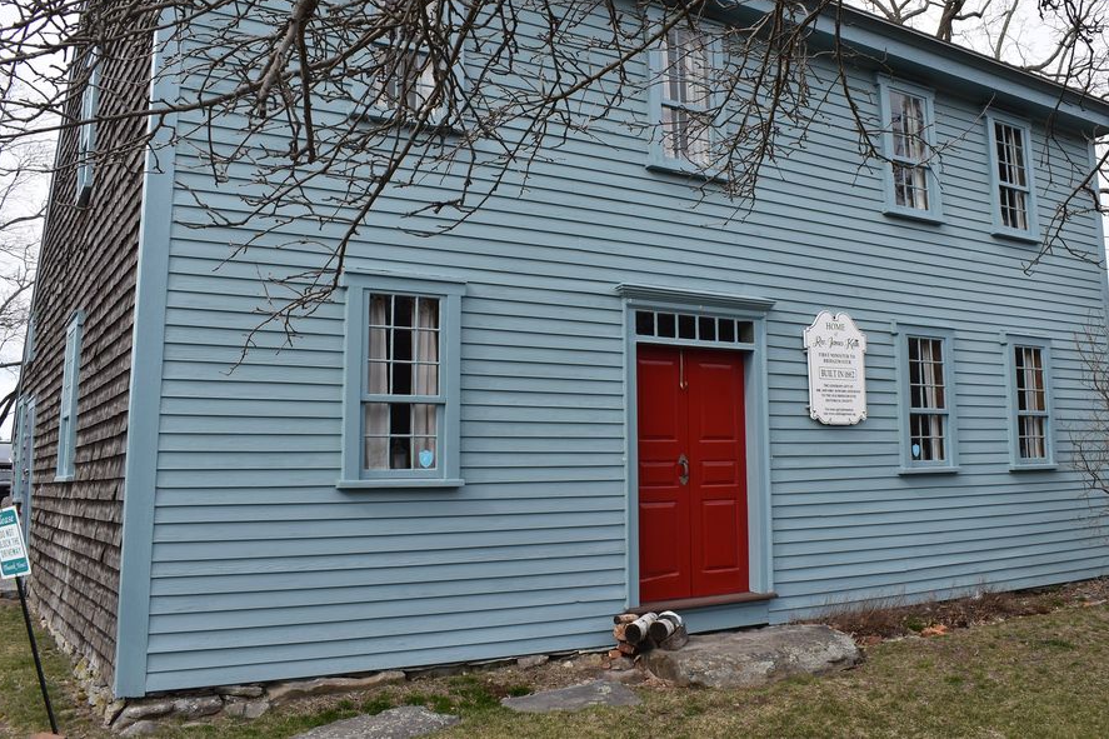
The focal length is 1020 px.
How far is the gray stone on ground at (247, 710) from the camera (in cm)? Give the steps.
Endpoints: (224, 710), (270, 706)
Actual span ≈ 29.9 cm
Apparent span = √((270 − 224)² + (710 − 706)²) = 46 px
Distance from the camera = focal length × actual span / apparent span = 1020 × 29.9 / 46 = 663.0 cm
